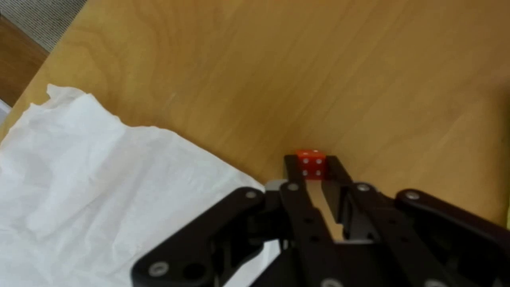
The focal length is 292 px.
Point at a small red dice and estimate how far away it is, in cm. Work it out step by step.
Location: (313, 167)
Edge pixels: (310, 150), (312, 179)
Apparent size = sqrt((312 - 310)^2 + (179 - 150)^2) = 29 px
True size: about 1.7 cm
Depth = focal length * true size / apparent size = 292 * 1.7 / 29 = 17.1 cm
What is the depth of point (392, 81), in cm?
17.1
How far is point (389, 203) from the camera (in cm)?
12.4
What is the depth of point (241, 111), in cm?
17.3
